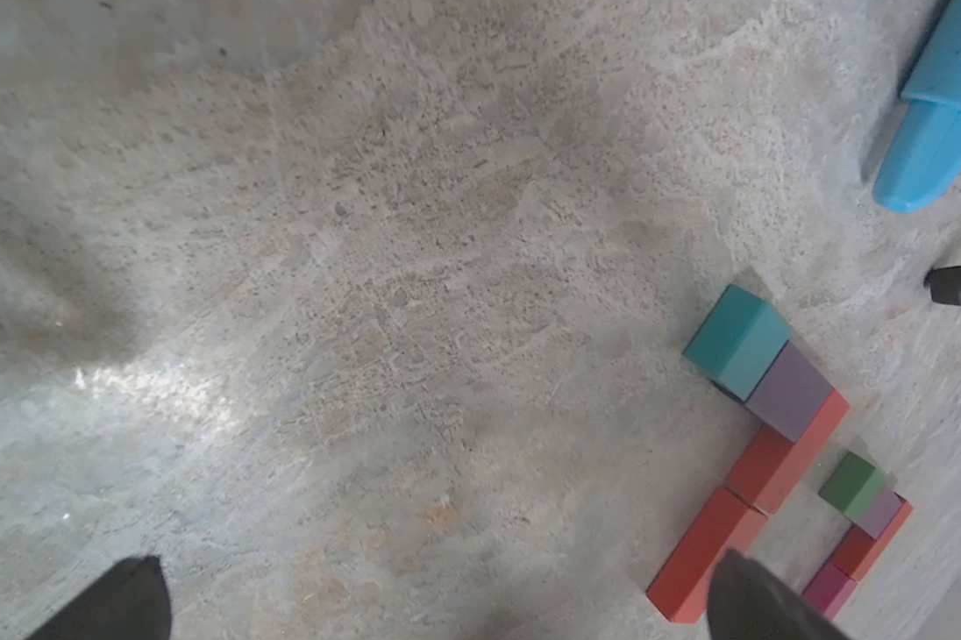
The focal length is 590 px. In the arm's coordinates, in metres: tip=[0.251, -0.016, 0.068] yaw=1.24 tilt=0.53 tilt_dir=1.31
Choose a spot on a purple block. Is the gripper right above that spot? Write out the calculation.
Purple block: at (793, 390)
Spot straight below the gripper: (322, 379)
Gap right in the picture ≈ 0.181 m
Gap up in the picture ≈ -0.062 m
Picture right, in the arm's axes = (cos(yaw), sin(yaw)) = (cos(1.24), sin(1.24)) = (0.325, 0.946)
Picture up, in the arm's axes = (-sin(yaw), cos(yaw)) = (-0.946, 0.325)
Move = gap right · picture right + gap up · picture up = 0.181 · (0.325, 0.946) + (-0.062) · (-0.946, 0.325) = (0.117, 0.151) m
Goal = tip + move = (0.251, -0.016) + (0.117, 0.151) = (0.368, 0.135) m
Length of the move = √(0.117² + 0.151²) = 0.191 m
Lined up (within 0.02 m)? 0.191 ≥ 0.02, so no
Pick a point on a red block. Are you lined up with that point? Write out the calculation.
Red block: at (729, 522)
Spot straight below the gripper: (322, 379)
Gap right in the picture ≈ 0.170 m
Gap up in the picture ≈ -0.128 m
Picture right, in the arm's axes = (cos(yaw), sin(yaw)) = (cos(1.24), sin(1.24)) = (0.325, 0.946)
Picture up, in the arm's axes = (-sin(yaw), cos(yaw)) = (-0.946, 0.325)
Move = gap right · picture right + gap up · picture up = 0.170 · (0.325, 0.946) + (-0.128) · (-0.946, 0.325) = (0.176, 0.119) m
Goal = tip + move = (0.251, -0.016) + (0.176, 0.119) = (0.427, 0.103) m
Length of the move = √(0.176² + 0.119²) = 0.212 m
Lined up (within 0.02 m)? 0.212 ≥ 0.02, so no
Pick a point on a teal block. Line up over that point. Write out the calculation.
Teal block: at (740, 339)
Spot straight below the gripper: (322, 379)
Gap right in the picture ≈ 0.140 m
Gap up in the picture ≈ -0.027 m, ignoring height (the point only appears above the landing spot because of the viewpoint)
Picture right, in the arm's axes = (cos(yaw), sin(yaw)) = (cos(1.24), sin(1.24)) = (0.325, 0.946)
Picture up, in the arm's axes = (-sin(yaw), cos(yaw)) = (-0.946, 0.325)
Move = gap right · picture right + gap up · picture up = 0.140 · (0.325, 0.946) + (-0.027) · (-0.946, 0.325) = (0.071, 0.124) m
Goal = tip + move = (0.251, -0.016) + (0.071, 0.124) = (0.322, 0.108) m
Length of the move = √(0.071² + 0.124²) = 0.143 m
Lined up before moving (within 0.02 m)? 0.143 ≥ 0.02, so no
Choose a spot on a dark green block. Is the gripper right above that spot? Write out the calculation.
Dark green block: at (857, 481)
Spot straight below the gripper: (322, 379)
Gap right in the picture ≈ 0.285 m
Gap up in the picture ≈ -0.161 m
Picture right, in the arm's axes = (cos(yaw), sin(yaw)) = (cos(1.24), sin(1.24)) = (0.325, 0.946)
Picture up, in the arm's axes = (-sin(yaw), cos(yaw)) = (-0.946, 0.325)
Move = gap right · picture right + gap up · picture up = 0.285 · (0.325, 0.946) + (-0.161) · (-0.946, 0.325) = (0.245, 0.217) m
Goal = tip + move = (0.251, -0.016) + (0.245, 0.217) = (0.496, 0.201) m
Length of the move = √(0.245² + 0.217²) = 0.327 m
Lined up (within 0.02 m)? 0.327 ≥ 0.02, so no
